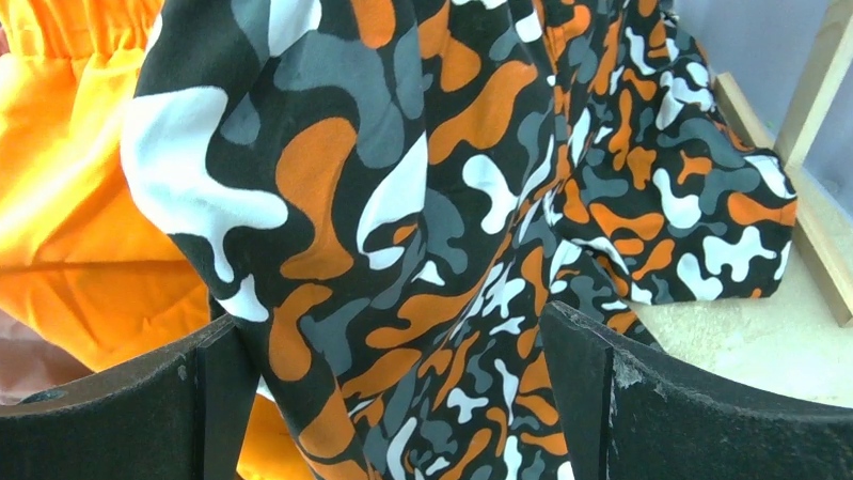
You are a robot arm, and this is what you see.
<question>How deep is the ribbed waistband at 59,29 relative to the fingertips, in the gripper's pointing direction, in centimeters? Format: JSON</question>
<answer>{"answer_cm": 5}</answer>
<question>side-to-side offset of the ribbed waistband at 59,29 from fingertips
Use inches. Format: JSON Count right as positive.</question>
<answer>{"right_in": -4}</answer>
